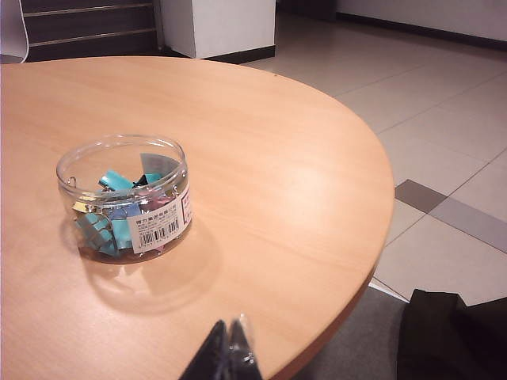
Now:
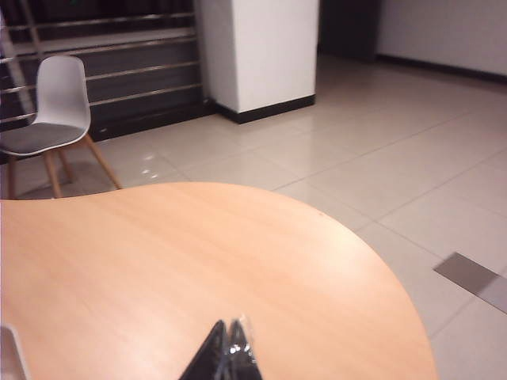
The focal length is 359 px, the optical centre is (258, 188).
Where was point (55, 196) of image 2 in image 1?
out of view
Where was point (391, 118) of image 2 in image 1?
[350, 69]
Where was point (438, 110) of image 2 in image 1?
[395, 63]
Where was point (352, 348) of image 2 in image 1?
[302, 150]
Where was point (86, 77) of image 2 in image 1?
[24, 13]
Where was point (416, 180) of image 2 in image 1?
[372, 121]
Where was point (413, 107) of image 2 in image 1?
[371, 60]
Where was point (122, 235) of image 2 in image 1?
[53, 87]
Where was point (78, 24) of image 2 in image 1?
out of view
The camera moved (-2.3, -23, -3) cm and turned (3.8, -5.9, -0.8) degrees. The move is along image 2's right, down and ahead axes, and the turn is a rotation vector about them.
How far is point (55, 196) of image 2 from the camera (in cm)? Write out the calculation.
In image 1: out of view, so can't triangulate
Depth ≈ 193.8 cm
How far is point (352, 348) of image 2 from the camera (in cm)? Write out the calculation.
In image 1: (302, 150)
Lens distortion: small
Without the rotation = (302, 150) rotated by (-3.8, 5.9, 0.8) degrees = (340, 174)
Shift in y = 174 - 348 = -174 px
Pixels from centre = 174 - 188 = -14 px
Depth = (focal length · move down - pixels from centre · move ahead) / shift = (359 · (-23) - (-14) · (-3)) / (-174) = (-8257 - 42) / (-174) = -8299 / (-174) = 47.7 cm
